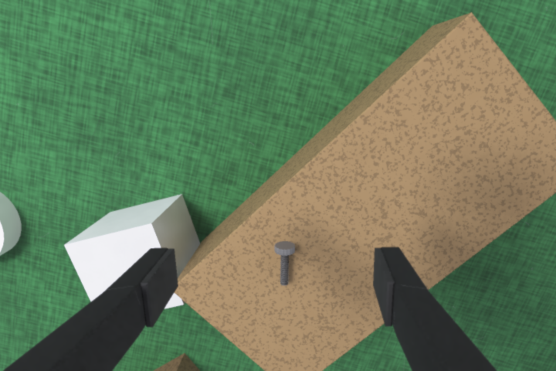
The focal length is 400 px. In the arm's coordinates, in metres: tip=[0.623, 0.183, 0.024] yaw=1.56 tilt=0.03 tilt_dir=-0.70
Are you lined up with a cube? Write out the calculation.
Cube: pixel (131, 241)
Where the gripper would land: (293, 178)
Offset right in the picture ≈ -0.106 m
Offset up in the picture ≈ -0.045 m
Picture right, in the arm's axes = (cos(yaw), sin(yaw)) = (cos(1.56), sin(1.56)) = (0.011, 1.000)
Picture up, in the arm's axes = (-sin(yaw), cos(yaw)) = (-1.000, 0.011)
Move = offset right × picture right + offset up × picture up = -0.106 × (0.011, 1.000) + (-0.045) × (-1.000, 0.011) = (0.044, -0.106) m
Target = tip + move = (0.623, 0.183) + (0.044, -0.106) = (0.667, 0.077) m
Distance to move = √(0.044² + (-0.106)²) = 0.115 m
Lined up (within 0.02 m)? 0.115 ≥ 0.02, so no
